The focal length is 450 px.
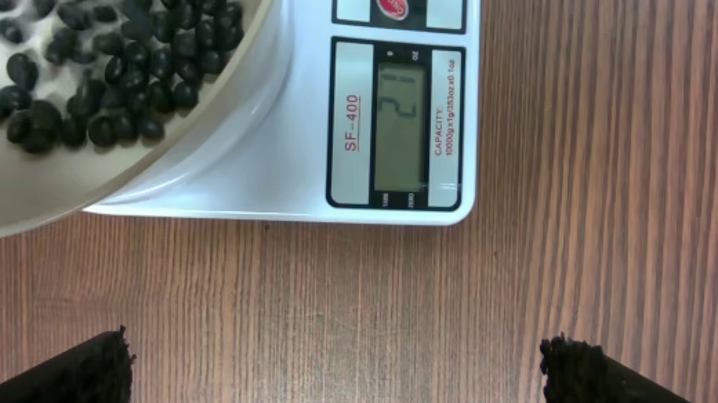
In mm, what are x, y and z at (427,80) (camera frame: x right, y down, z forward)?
(28, -49, 183)

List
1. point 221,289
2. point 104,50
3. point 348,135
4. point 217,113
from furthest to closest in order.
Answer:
point 221,289 → point 348,135 → point 104,50 → point 217,113

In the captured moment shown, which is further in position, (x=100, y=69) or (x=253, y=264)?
(x=253, y=264)

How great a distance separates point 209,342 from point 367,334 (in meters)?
0.07

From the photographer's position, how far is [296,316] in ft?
0.65

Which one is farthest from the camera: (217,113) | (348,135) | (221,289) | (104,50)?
(221,289)

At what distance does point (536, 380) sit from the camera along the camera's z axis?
0.661ft

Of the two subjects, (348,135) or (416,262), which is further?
(416,262)

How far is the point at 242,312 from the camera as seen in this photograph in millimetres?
198

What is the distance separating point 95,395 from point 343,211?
0.11 meters

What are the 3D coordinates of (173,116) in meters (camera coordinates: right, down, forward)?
(-0.063, -0.029, 0.149)

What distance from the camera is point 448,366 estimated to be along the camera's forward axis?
0.20 m

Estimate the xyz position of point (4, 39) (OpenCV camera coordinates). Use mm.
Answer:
(-121, -55, 148)

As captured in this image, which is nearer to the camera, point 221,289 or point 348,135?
point 348,135

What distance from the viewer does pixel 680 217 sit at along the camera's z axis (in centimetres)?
20.3

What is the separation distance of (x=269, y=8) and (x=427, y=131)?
9.8cm

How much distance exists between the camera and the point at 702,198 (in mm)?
204

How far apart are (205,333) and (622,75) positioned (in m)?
0.22

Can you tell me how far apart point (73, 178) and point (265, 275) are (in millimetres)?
85

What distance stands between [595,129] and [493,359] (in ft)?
0.37

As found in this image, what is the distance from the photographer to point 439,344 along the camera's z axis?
0.657 ft

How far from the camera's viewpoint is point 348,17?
0.18 m

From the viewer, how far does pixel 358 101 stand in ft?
0.58
